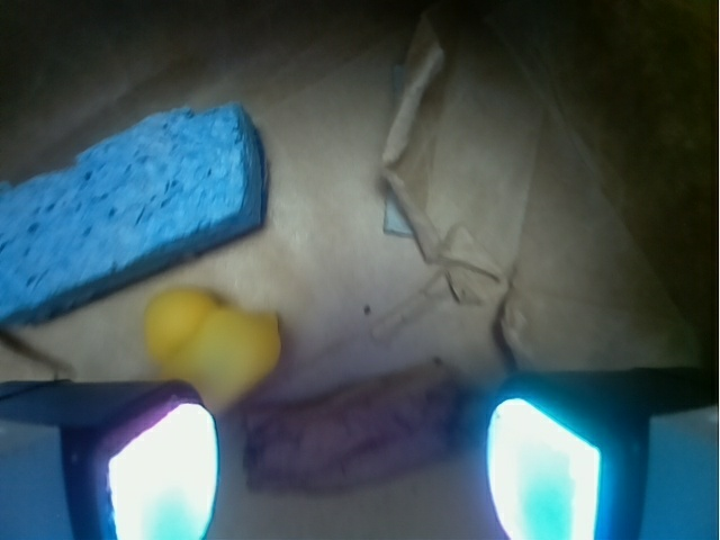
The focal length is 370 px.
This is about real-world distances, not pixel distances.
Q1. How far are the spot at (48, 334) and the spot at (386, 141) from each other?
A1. Approximately 11.2 cm.

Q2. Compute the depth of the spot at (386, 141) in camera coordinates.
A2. Estimated at 10.4 cm.

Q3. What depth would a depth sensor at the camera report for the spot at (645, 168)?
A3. Maybe 9.9 cm.

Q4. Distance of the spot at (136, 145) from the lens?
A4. 9.1 cm, roughly.

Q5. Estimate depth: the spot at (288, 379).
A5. About 10.4 cm.

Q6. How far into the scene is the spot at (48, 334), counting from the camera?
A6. Its depth is about 10.2 cm.

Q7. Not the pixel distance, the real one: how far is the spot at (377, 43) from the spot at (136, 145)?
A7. That's roughly 7.3 cm.

